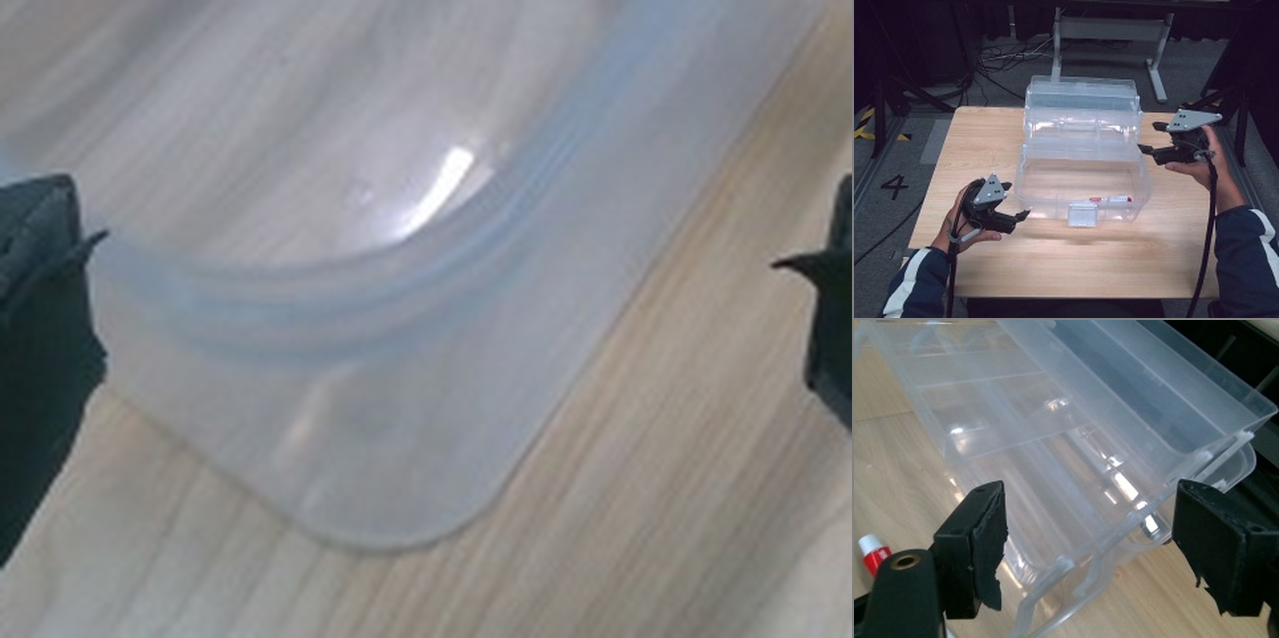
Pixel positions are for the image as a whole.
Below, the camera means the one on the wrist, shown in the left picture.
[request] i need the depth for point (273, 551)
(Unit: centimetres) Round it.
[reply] Roughly 20 centimetres from the viewpoint.
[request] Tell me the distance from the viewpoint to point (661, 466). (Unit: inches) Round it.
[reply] Close to 8 inches.
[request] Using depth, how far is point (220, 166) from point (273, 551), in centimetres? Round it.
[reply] The distance is about 10 centimetres.
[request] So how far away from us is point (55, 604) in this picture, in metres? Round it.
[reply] Roughly 0.19 metres.
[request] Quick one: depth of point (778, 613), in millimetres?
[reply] Looks like 184 millimetres.
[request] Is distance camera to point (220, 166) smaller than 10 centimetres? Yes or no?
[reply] No.
